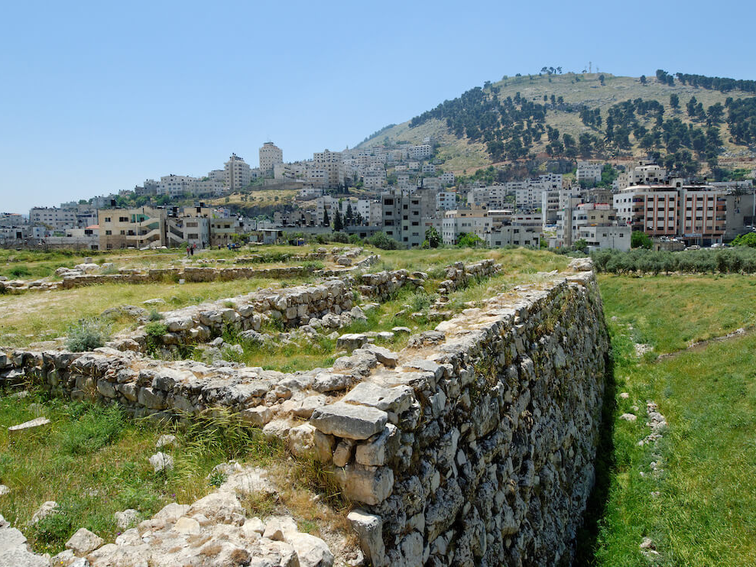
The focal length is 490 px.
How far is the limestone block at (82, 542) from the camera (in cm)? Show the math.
Endpoints: (73, 534), (95, 549)
Real size ≈ 23.0 cm
Size in pixels = √((95 − 73)² + (549 − 534)²) = 27 px
Distance from the camera = focal length × real size ÷ size in pixels = 490 × 23.0 ÷ 27 = 417.4 cm
